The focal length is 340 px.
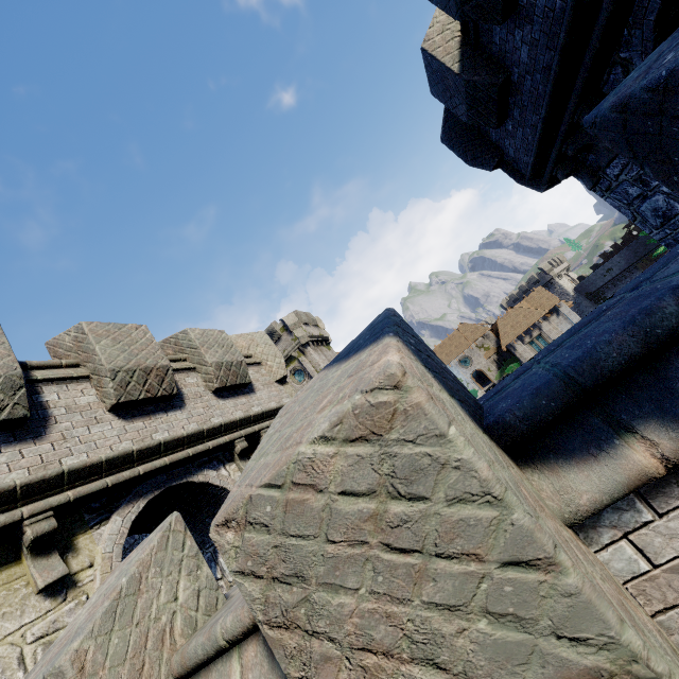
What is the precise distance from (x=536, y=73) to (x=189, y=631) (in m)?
8.45

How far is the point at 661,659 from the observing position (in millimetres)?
1103

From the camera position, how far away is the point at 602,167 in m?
6.44

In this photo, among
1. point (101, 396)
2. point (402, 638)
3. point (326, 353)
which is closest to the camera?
point (402, 638)

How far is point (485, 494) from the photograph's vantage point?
4.04 ft

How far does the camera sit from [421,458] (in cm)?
132

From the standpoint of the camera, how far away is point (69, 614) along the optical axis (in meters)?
4.34

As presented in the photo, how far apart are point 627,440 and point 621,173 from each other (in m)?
7.45

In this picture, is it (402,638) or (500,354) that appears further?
(500,354)

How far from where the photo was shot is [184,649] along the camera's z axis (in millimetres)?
2572

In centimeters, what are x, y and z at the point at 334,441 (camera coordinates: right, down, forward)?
(-2, 44, 147)

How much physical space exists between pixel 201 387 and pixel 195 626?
19.5 feet

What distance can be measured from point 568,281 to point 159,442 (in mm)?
74913

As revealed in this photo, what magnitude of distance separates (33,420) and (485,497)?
6.52m

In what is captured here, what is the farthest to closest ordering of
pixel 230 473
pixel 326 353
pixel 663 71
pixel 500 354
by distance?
pixel 500 354 > pixel 326 353 > pixel 230 473 > pixel 663 71

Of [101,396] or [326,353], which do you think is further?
[326,353]

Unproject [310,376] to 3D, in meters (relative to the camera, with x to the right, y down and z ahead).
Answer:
(-3.13, 3.93, 36.41)

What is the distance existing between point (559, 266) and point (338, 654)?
257 feet

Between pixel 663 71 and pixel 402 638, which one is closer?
pixel 402 638

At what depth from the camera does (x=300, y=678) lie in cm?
152

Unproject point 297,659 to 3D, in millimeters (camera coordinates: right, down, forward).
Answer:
(-189, 1440, 1528)

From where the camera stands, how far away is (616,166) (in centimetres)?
642

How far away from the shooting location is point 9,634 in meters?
3.88
